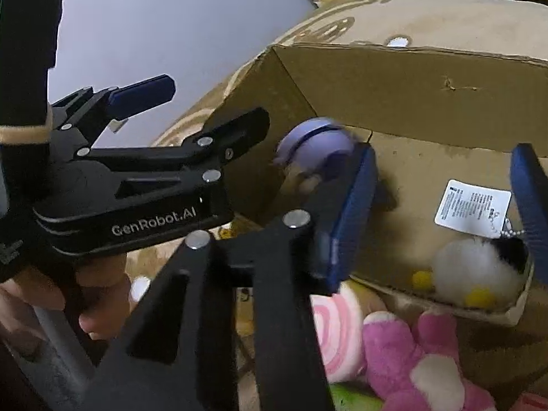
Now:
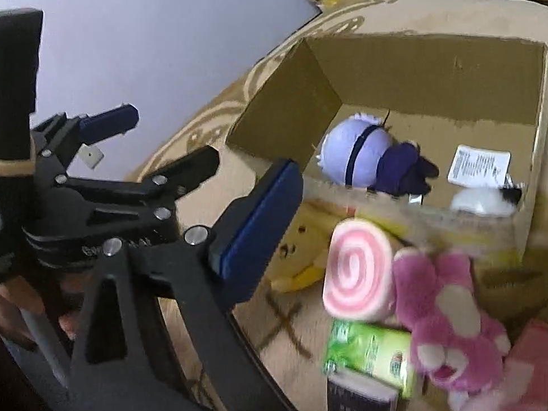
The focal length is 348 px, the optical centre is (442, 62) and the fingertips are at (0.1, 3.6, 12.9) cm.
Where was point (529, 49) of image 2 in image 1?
[538, 70]
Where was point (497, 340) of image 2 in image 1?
out of view
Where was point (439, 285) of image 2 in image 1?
[416, 355]
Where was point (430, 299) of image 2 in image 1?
[405, 371]
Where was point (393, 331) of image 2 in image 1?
[364, 397]
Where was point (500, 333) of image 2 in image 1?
[487, 406]
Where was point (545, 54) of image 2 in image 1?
out of view
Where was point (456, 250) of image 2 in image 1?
[440, 309]
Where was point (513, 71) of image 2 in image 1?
[518, 95]
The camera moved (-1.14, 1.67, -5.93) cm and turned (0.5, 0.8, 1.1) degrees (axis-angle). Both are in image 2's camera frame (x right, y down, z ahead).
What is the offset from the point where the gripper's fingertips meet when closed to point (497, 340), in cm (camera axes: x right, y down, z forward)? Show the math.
Same point in image 1: out of view, so can't triangulate
Depth by eye ≈ 18.1 cm
Right of the camera ≈ 3.7 cm
Down from the camera ≈ 19.2 cm
Offset = (right, down, depth) − fingertips = (3.7, 19.2, 18.1) − (0.1, 3.6, 12.9) = (3.6, 15.6, 5.2) cm
Would closing now pinch that exact spot? no
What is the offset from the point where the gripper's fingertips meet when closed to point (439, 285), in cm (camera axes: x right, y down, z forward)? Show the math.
Same point in image 1: (416, 355)
Lens distortion: too large to triangulate
Depth by eye ≈ 20.4 cm
Right of the camera ≈ -0.3 cm
Down from the camera ≈ 15.3 cm
Offset = (right, down, depth) − fingertips = (-0.3, 15.3, 20.4) − (0.1, 3.6, 12.9) = (-0.4, 11.7, 7.5) cm
Would closing now pinch that exact spot? no
